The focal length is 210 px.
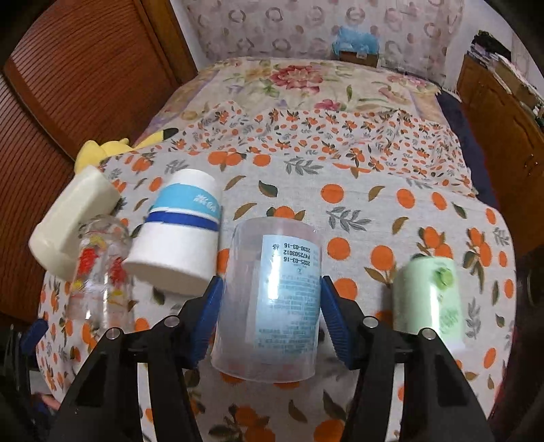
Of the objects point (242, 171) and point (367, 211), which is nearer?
point (367, 211)

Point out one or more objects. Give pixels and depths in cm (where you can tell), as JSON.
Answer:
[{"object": "translucent plastic cup", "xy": [272, 291], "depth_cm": 9.1}, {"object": "wooden cabinet", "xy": [503, 118]}, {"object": "wooden sliding door", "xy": [67, 85]}, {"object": "pale green cup", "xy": [430, 300], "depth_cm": 8.8}, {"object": "floral bedspread", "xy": [299, 85], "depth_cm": 75.6}]

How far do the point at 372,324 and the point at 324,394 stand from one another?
3.62 inches

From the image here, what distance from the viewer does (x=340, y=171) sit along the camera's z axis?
191 millimetres

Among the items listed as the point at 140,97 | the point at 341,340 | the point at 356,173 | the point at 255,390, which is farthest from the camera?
the point at 140,97

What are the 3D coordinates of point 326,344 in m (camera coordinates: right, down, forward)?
(0.040, 0.083, 0.131)

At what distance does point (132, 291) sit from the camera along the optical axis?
6.76 inches

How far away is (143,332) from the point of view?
68 mm

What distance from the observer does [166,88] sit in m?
0.858

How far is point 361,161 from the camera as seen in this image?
0.472m

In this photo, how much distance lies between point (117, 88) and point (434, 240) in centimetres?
113.0

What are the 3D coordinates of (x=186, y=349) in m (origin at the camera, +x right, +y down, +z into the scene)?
(-0.032, 0.045, 0.065)

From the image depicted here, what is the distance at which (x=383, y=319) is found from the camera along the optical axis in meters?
0.130

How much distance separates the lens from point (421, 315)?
8.7 cm

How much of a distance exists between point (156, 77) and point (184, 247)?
3.834 feet

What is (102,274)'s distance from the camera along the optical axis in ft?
0.437

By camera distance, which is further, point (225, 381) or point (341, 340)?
point (225, 381)

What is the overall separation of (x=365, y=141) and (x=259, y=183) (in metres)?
0.479
